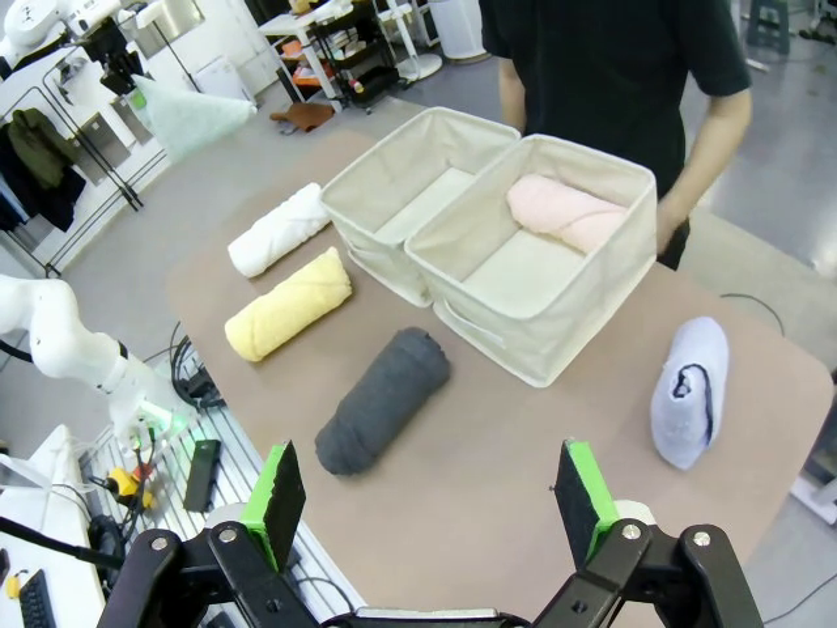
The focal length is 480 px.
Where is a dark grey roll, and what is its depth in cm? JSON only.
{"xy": [411, 369], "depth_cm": 57.9}
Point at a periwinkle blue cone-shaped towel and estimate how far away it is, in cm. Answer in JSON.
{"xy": [687, 404], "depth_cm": 35.2}
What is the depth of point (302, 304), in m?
0.72
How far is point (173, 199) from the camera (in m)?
3.27
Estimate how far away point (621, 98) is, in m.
0.62
